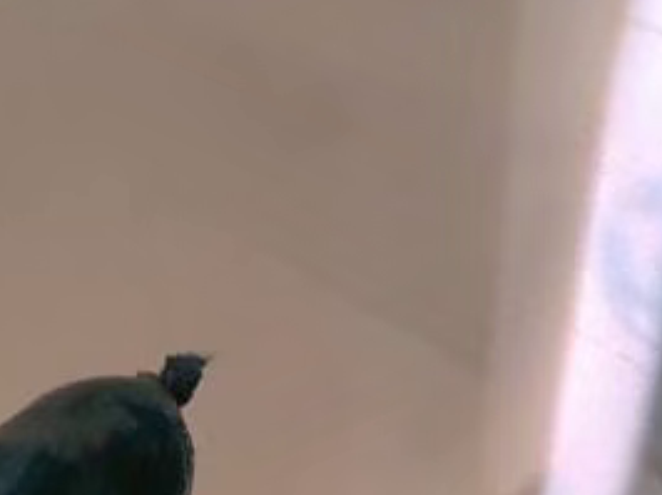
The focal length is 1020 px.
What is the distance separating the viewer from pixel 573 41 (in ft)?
2.035

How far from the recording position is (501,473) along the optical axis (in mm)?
871

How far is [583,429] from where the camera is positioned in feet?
2.921

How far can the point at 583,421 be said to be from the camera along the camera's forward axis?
0.884 meters

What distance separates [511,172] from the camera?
629mm

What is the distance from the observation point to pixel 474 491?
2.739 ft

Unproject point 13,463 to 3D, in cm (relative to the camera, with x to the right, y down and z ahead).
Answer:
(-2.2, 1.5, 7.3)

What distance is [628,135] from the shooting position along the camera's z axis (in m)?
0.714

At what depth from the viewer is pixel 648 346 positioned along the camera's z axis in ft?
2.616

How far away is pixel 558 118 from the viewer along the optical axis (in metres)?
0.646

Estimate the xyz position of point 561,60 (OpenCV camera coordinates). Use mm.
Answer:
(140, -113, 617)
